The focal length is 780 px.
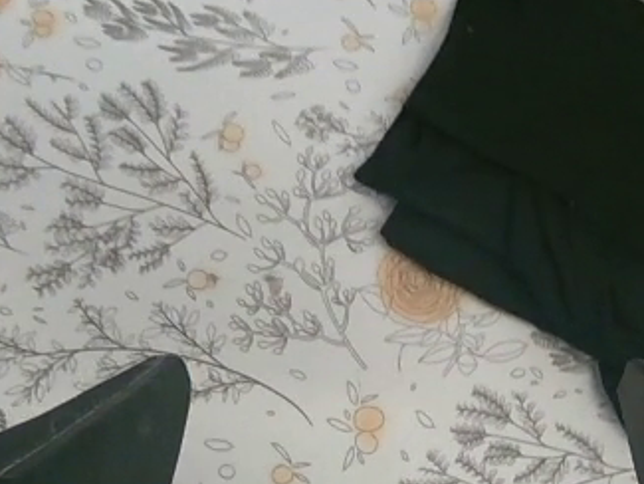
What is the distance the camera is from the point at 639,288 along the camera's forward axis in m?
0.332

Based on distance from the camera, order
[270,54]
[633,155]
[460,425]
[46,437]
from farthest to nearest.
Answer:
[270,54], [633,155], [460,425], [46,437]

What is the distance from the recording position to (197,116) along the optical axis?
0.363 m

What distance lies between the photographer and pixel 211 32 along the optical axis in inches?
14.78

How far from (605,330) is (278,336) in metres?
0.141

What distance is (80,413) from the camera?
4.53 inches

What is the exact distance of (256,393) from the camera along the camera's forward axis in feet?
1.075

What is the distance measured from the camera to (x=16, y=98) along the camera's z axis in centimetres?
36.0

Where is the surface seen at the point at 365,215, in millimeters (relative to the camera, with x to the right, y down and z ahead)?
(20, -12, 354)

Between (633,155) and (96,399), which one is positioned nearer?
(96,399)

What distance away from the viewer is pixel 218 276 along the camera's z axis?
341 mm

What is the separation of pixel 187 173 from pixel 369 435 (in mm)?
140

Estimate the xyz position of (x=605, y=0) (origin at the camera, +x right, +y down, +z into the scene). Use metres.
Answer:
(0.141, -0.120, 0.379)

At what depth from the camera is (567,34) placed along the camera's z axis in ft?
1.210

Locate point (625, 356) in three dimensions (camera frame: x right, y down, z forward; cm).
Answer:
(13.2, 4.9, 32.4)

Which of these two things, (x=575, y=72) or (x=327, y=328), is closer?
(x=327, y=328)

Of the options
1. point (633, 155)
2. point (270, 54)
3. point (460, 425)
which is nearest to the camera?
point (460, 425)

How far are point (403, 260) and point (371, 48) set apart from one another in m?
0.106

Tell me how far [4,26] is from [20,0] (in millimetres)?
15

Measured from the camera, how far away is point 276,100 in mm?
367

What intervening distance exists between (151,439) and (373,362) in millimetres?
208

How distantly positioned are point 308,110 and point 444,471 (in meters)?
0.174
